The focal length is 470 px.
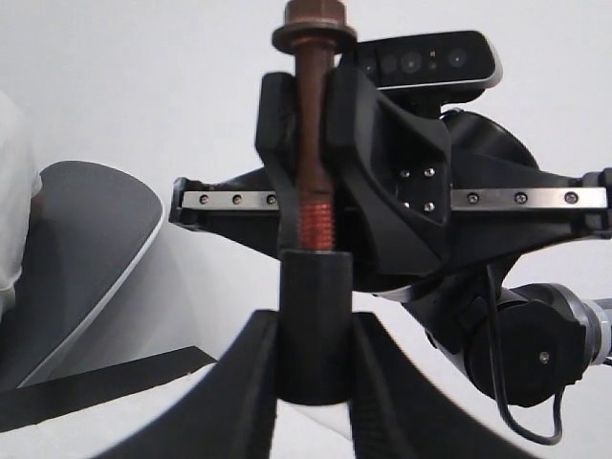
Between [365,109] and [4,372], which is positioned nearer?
[365,109]

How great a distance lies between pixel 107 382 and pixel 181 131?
17.24 inches

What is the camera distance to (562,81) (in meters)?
0.605

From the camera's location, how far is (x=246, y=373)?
0.084 meters

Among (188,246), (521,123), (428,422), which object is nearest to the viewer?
(428,422)

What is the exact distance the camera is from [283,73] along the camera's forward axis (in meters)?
0.112

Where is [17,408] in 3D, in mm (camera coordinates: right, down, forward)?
(-332, 230, 546)

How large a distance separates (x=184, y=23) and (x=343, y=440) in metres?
0.769

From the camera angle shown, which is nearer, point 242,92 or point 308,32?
point 308,32

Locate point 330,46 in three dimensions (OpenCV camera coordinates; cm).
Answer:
(0.5, -3.8, 11.0)

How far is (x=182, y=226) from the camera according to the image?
197 millimetres

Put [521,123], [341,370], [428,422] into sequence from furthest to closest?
1. [521,123]
2. [341,370]
3. [428,422]

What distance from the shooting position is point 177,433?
0.217 feet

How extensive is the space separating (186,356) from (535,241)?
777 millimetres

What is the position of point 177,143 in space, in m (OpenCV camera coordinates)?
(-0.239, -0.120, 0.875)

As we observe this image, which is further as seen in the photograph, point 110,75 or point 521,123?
point 110,75

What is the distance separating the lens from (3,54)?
1071mm

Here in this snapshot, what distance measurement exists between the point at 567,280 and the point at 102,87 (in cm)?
88.0

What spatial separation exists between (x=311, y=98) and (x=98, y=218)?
0.796m

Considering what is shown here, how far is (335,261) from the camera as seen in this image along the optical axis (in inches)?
4.18

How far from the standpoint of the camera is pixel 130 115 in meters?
0.921

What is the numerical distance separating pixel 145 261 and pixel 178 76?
0.360 m

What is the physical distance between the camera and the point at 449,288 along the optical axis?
0.271 m
